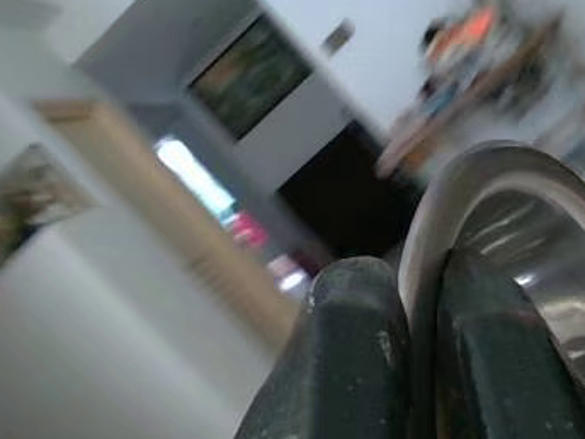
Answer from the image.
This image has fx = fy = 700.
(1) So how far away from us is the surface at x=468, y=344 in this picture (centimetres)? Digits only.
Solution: 6.8
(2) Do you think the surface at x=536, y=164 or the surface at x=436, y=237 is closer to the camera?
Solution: surface at x=436, y=237
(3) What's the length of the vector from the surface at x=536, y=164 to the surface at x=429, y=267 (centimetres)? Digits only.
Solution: 6.1
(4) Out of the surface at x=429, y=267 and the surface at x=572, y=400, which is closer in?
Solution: surface at x=572, y=400
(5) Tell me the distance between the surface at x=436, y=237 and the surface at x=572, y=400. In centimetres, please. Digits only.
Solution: 3.4
